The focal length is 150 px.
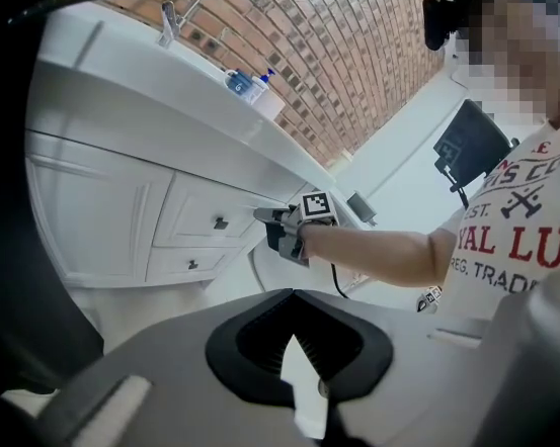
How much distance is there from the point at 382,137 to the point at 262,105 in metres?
1.424

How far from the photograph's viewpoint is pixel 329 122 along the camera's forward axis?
39.76 inches

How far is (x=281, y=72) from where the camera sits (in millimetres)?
623

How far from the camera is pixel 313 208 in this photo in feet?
0.940

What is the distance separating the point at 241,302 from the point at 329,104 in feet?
4.137

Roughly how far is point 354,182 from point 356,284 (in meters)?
0.998

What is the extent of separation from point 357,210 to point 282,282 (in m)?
0.646

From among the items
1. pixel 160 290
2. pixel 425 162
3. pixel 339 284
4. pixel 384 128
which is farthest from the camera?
pixel 384 128

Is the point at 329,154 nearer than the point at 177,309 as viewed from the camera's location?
No

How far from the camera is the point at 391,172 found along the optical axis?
1156 mm

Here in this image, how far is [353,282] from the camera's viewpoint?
733 millimetres

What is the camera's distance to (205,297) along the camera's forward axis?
2.206 feet

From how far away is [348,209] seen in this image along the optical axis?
735 mm

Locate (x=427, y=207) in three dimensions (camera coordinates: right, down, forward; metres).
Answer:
(1.216, -0.111, 0.938)

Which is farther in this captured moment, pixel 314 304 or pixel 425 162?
pixel 425 162

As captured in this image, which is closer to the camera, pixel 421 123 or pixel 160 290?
pixel 160 290

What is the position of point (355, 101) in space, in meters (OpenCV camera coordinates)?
(0.599, -0.977, 0.921)

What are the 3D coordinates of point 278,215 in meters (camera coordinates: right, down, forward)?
(-0.002, -0.016, 0.326)

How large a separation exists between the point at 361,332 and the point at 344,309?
1.9cm

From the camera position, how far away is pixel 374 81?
0.803m

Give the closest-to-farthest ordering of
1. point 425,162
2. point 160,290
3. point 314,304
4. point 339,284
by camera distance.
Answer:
1. point 314,304
2. point 160,290
3. point 339,284
4. point 425,162

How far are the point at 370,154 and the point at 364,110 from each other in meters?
0.439

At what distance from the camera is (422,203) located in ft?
3.179
